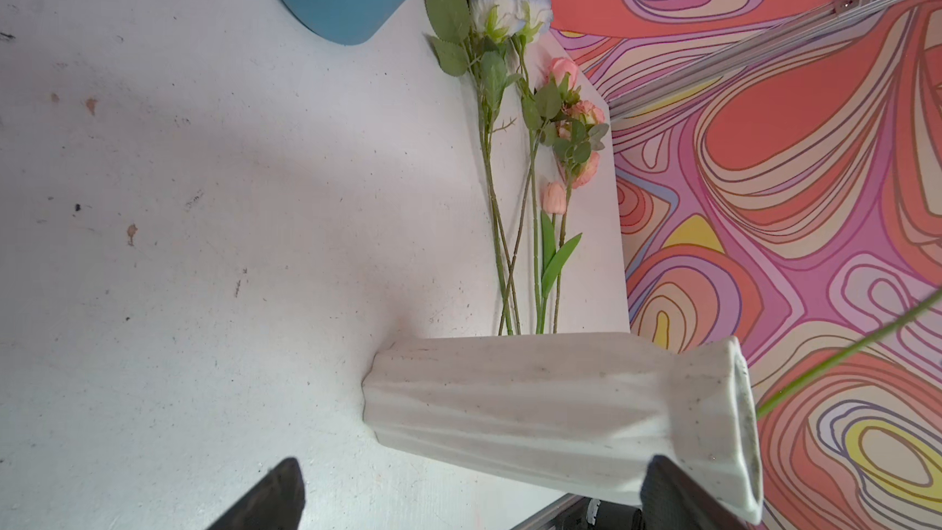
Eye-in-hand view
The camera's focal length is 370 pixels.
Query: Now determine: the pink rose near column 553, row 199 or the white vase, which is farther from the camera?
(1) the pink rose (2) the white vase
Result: 1
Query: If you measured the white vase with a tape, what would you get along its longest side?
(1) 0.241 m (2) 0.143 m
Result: 1
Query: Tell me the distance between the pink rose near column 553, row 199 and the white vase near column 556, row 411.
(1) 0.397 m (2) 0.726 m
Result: 1
